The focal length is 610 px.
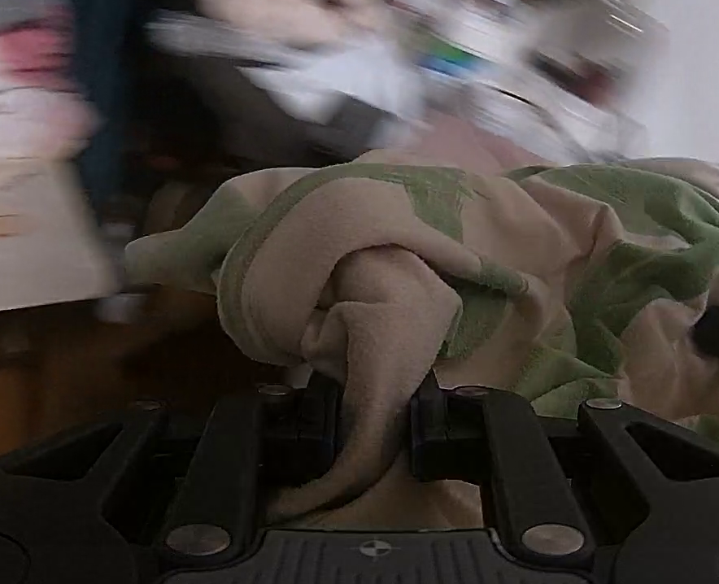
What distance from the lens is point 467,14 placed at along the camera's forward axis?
772 millimetres

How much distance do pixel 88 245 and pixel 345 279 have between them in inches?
24.17

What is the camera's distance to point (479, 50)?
767 millimetres

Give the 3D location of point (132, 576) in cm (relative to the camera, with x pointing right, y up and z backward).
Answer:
(-2.4, -3.1, -5.7)

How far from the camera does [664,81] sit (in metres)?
0.814

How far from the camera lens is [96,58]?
30.69 inches

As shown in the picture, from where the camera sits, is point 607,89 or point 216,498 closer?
point 216,498

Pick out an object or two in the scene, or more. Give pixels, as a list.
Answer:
- shorts [534,267]

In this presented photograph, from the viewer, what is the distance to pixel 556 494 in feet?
0.232

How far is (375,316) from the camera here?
0.120 meters

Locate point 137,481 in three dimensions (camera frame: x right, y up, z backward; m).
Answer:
(-0.031, -0.027, -0.078)

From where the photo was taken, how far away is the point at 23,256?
1.960 ft

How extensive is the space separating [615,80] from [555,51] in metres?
0.100

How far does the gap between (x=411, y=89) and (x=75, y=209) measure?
44.1cm

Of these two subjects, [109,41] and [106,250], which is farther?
[109,41]

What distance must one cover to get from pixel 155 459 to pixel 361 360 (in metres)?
0.045

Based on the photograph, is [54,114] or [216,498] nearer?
[216,498]

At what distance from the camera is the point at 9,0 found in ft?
2.114
